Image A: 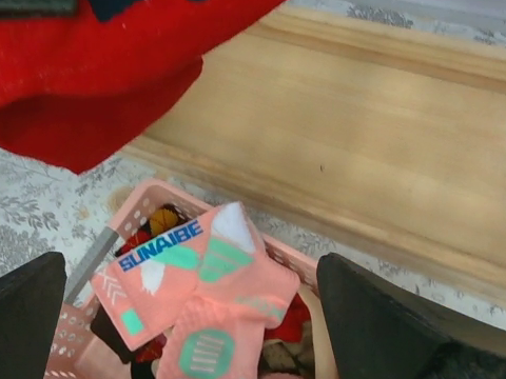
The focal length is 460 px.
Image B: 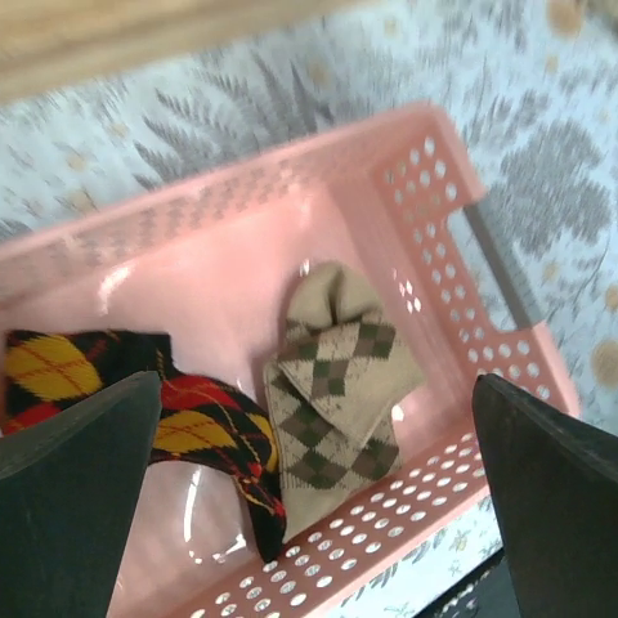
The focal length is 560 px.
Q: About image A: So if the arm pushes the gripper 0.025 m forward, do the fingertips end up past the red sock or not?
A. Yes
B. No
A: B
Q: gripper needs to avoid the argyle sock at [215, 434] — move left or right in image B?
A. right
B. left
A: A
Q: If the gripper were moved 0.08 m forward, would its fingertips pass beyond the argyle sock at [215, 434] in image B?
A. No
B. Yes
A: B
